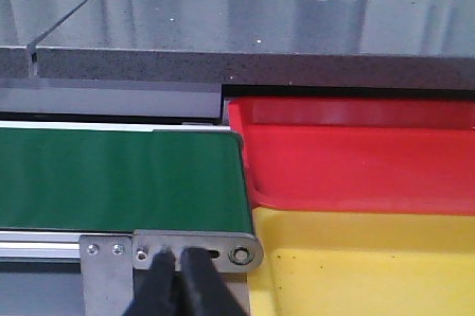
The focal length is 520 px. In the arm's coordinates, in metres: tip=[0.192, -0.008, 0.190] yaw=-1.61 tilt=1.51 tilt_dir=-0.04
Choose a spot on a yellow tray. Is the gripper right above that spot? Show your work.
Yellow tray: at (394, 309)
Going straight down, the gripper lands: below the picture
Error right in the picture ≈ 0.135 m
Error up in the picture ≈ 0.191 m
Picture right, in the arm's axes = (cos(yaw), sin(yaw)) = (cos(-1.61), sin(-1.61)) = (-0.039, -0.999)
Picture up, in the arm's axes = (-sin(yaw), cos(yaw)) = (0.999, -0.039)
Move = error right * picture right + error up * picture up = 0.135 * (-0.039, -0.999) + 0.191 * (0.999, -0.039) = (0.186, -0.142) m
Target = tip + move = (0.192, -0.008) + (0.186, -0.142) = (0.378, -0.150) m
Length of the move = sqrt(0.186^2 + (-0.142)^2) = 0.234 m
Lined up (within 0.02 m)? 0.234 >= 0.02, so no
